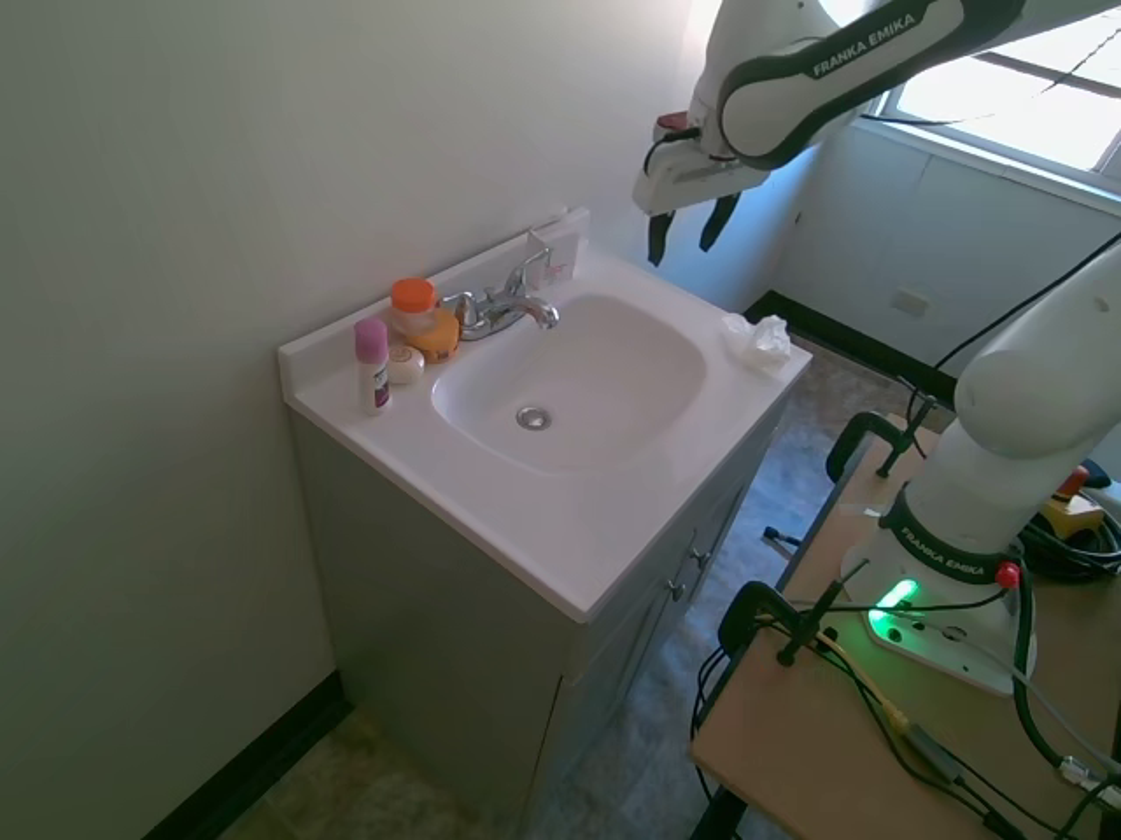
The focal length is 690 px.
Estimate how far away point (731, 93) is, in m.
0.645
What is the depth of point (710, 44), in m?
0.722
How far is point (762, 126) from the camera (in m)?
0.631
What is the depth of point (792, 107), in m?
0.612
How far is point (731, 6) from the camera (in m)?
0.683
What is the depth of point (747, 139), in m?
0.647
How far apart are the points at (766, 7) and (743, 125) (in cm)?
12.8
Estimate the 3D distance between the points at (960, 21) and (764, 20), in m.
0.204
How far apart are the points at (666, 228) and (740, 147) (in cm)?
21.2
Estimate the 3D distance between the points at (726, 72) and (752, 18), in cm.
5.6
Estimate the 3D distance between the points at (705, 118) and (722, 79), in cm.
4.4
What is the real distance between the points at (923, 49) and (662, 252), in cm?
39.8
